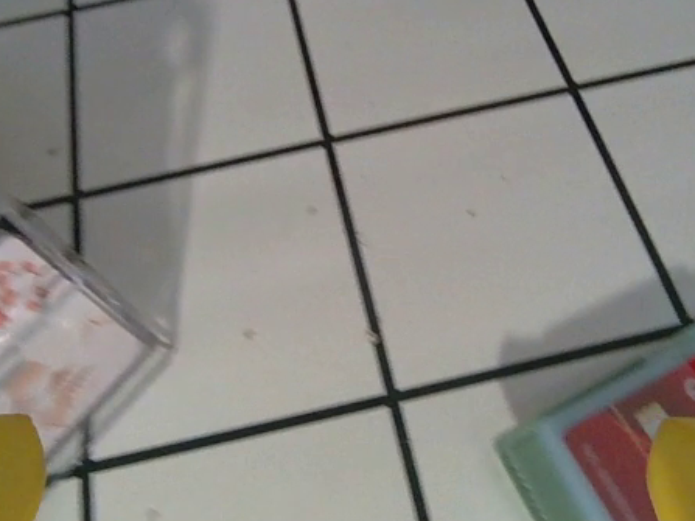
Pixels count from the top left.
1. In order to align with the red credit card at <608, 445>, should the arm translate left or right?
right
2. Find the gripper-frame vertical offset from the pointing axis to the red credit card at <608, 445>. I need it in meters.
0.063 m down
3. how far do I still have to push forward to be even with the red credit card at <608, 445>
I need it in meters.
0.061 m
